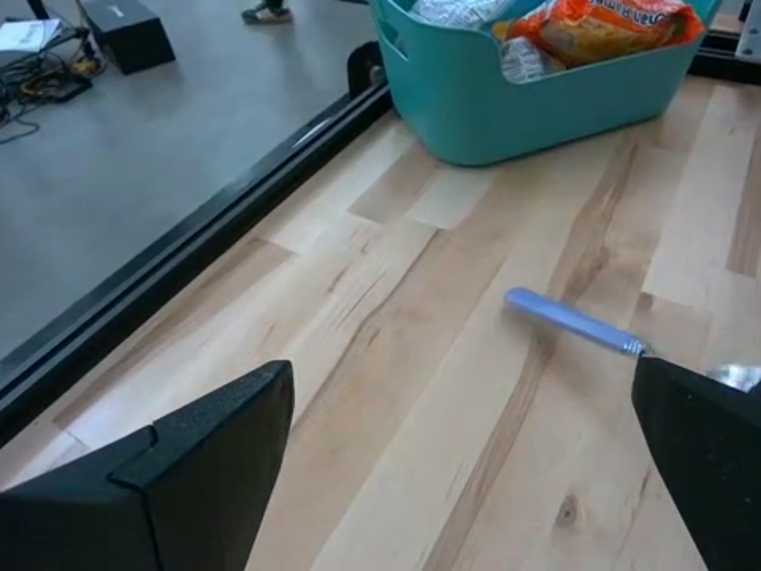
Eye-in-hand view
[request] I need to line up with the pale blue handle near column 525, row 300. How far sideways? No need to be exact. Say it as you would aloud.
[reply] Five centimetres right
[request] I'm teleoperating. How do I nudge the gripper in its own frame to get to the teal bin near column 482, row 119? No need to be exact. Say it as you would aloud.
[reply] Four centimetres right, then four centimetres up, then thirty-one centimetres forward
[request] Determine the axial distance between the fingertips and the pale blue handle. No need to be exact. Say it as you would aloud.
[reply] Twenty centimetres
